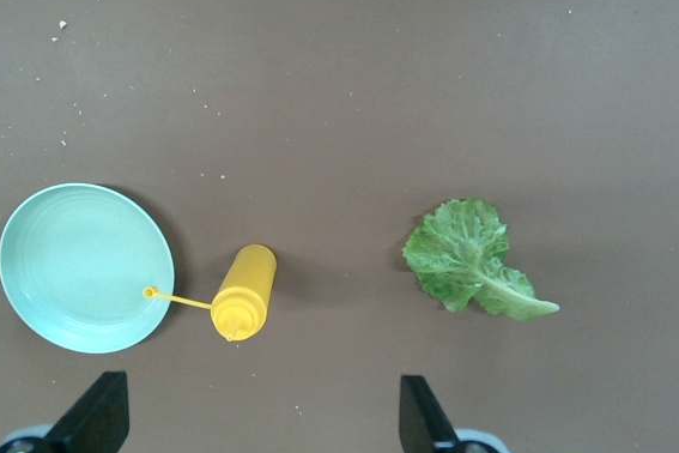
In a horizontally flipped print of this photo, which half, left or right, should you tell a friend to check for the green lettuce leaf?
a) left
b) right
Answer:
a
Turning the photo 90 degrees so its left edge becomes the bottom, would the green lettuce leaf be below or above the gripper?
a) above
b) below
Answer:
a
